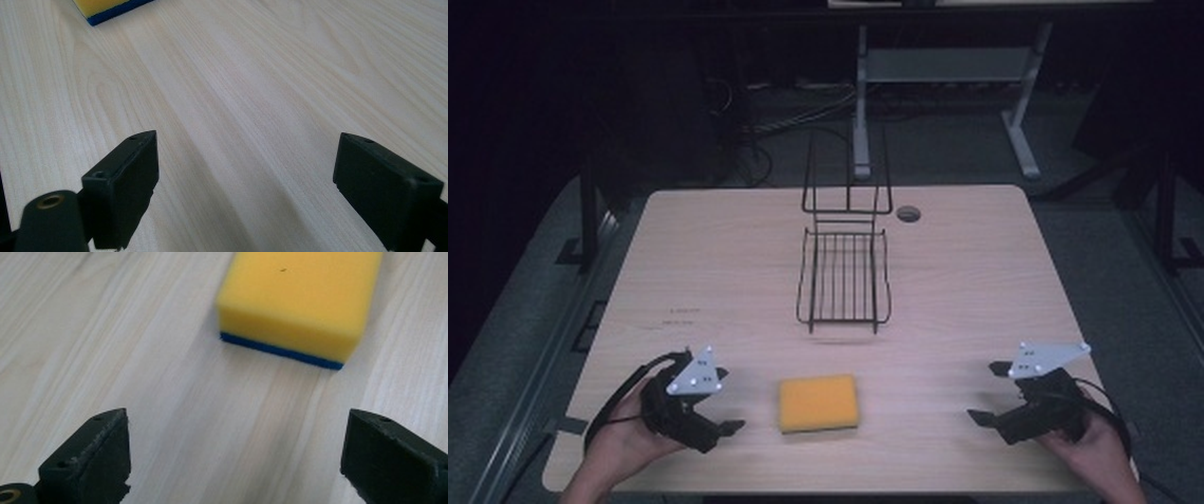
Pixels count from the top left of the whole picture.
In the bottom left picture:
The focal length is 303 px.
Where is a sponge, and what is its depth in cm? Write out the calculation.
Position in the image: (301, 294)
Opposite edges: (227, 273), (370, 308)
Apparent size = √((370 − 227)² + (308 − 273)²) = 147 px
Physical size ≈ 6.8 cm
Distance from the camera = focal length × physical size / apparent size = 303 × 6.8 / 147 = 14.0 cm
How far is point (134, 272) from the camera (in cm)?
20.1
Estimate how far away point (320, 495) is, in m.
0.143
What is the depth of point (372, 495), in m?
0.085
